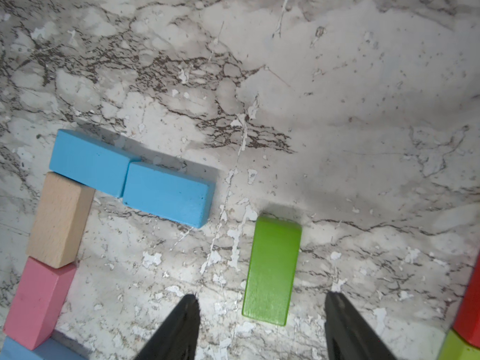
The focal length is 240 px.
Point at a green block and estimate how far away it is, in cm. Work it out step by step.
Pixel: (277, 235)
Edge pixels: (262, 320), (280, 220)
Apparent span = √((280 - 262)² + (320 - 220)²) = 102 px
Actual span ≈ 6.2 cm
Distance = focal length · actual span / apparent span = 240 · 6.2 / 102 = 14.6 cm
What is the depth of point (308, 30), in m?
0.158
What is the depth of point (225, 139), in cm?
16.7
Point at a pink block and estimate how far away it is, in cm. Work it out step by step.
Pixel: (44, 282)
Edge pixels: (22, 345), (50, 267)
Apparent span = √((50 - 22)² + (345 - 267)²) = 83 px
Actual span ≈ 6.1 cm
Distance = focal length · actual span / apparent span = 240 · 6.1 / 83 = 17.6 cm
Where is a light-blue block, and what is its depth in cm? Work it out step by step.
Pixel: (174, 195)
Edge pixels: (126, 181), (210, 206)
Apparent span = √((210 - 126)² + (206 - 181)²) = 88 px
Actual span ≈ 6.1 cm
Distance = focal length · actual span / apparent span = 240 · 6.1 / 88 = 16.6 cm
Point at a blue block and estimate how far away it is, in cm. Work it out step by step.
Pixel: (94, 163)
Edge pixels: (83, 184), (100, 141)
Apparent span = √((100 - 83)² + (184 - 141)²) = 46 px
Actual span ≈ 3.1 cm
Distance = focal length · actual span / apparent span = 240 · 3.1 / 46 = 16.2 cm
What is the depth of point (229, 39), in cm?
16.4
